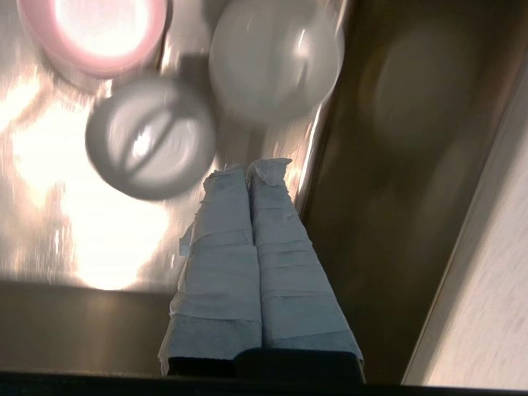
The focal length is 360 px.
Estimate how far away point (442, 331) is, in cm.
22.4
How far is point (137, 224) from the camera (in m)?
0.391
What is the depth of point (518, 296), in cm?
22.2
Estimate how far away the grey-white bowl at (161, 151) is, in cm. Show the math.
Real size: about 12.3 cm
Opposite edges: (117, 90), (188, 188)
Apparent size = sqrt((188 - 117)^2 + (188 - 90)^2) = 121 px
Depth = focal length * real size / apparent size = 360 * 12.3 / 121 = 36.6 cm
